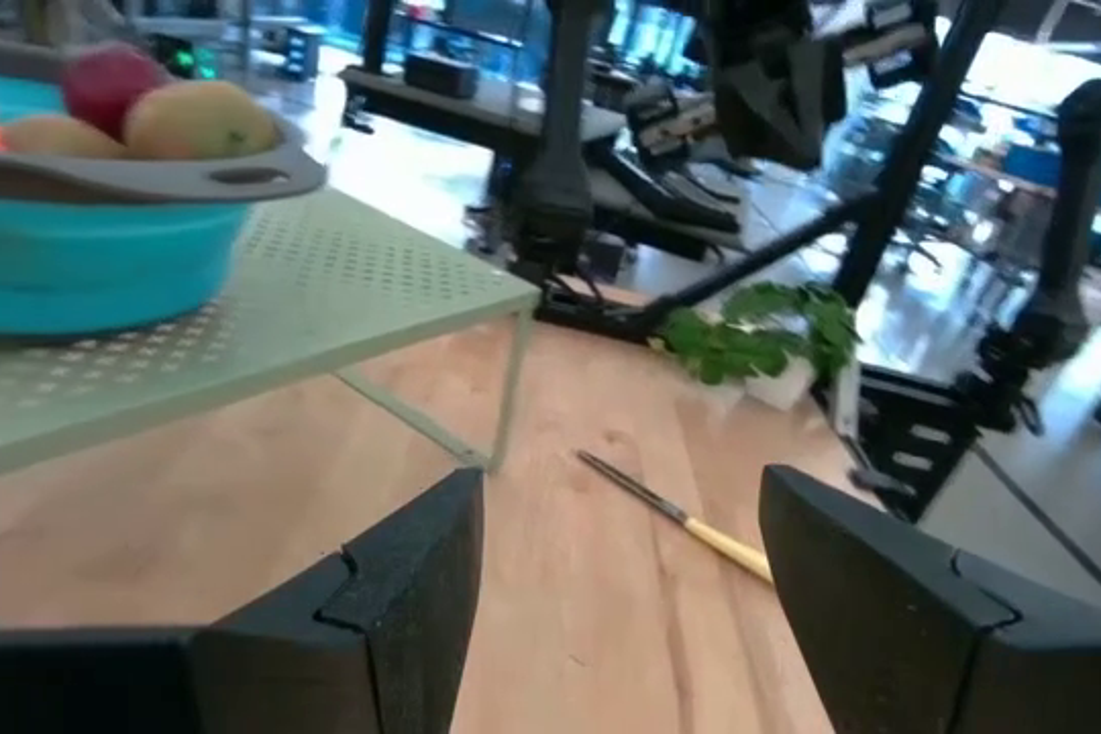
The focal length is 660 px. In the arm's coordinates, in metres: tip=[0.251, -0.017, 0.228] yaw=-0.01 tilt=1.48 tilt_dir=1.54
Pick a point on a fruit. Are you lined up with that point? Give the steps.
Fruit: at (141, 113)
Going straight down, the gripper lands: below the picture
Error right in the picture ≈ -0.194 m
Error up in the picture ≈ 0.207 m
Picture right, in the arm's axes = (cos(yaw), sin(yaw)) = (cos(-0.01), sin(-0.01)) = (1.000, -0.010)
Picture up, in the arm's axes = (-sin(yaw), cos(yaw)) = (0.010, 1.000)
Move = error right × picture right + error up × picture up = -0.194 × (1.000, -0.010) + 0.207 × (0.010, 1.000) = (-0.192, 0.209) m
Goal = tip + move = (0.251, -0.017) + (-0.192, 0.209) = (0.059, 0.192) m
Length of the move = √((-0.192)² + 0.209²) = 0.284 m
Lined up (within 0.02 m)? 0.284 ≥ 0.02, so no
